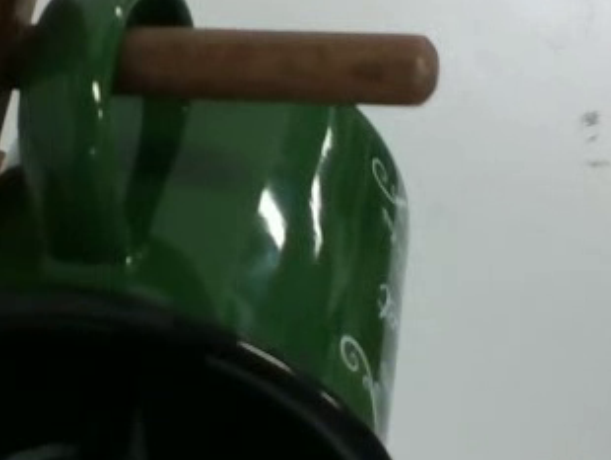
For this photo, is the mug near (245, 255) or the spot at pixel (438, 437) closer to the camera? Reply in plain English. Of the mug near (245, 255) and the spot at pixel (438, 437), the one in front from the camera's view is the mug near (245, 255).
